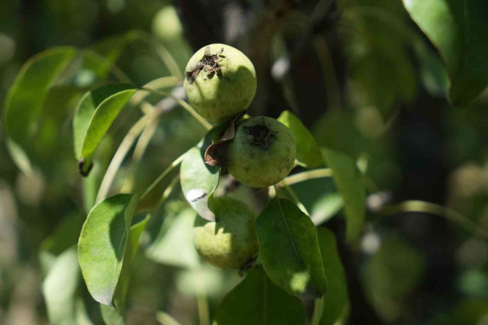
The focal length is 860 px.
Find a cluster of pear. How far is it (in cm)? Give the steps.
Pixel: (244, 153)
Edge pixels: (228, 45), (241, 266)
Span in the image = sqrt((241 - 228)**2 + (266 - 45)**2) = 221 px
True span ~ 9.0 cm
Depth = focal length * true span / span in the image = 860 * 9.0 / 221 = 35.0 cm
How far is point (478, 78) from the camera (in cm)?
35.7
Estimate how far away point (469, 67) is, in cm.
35.6
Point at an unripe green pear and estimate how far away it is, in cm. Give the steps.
Pixel: (219, 82)
Edge pixels: (218, 44), (221, 121)
Span in the image = sqrt((221 - 218)**2 + (121 - 44)**2) = 77 px
True span ~ 3.2 cm
Depth = focal length * true span / span in the image = 860 * 3.2 / 77 = 35.7 cm
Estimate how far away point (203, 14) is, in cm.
46.5
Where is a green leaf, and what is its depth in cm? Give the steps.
Pixel: (105, 245)
Edge pixels: (94, 299), (116, 195)
Span in the image = sqrt((116 - 94)**2 + (299 - 195)**2) = 106 px
True span ~ 4.4 cm
Depth = focal length * true span / span in the image = 860 * 4.4 / 106 = 35.7 cm
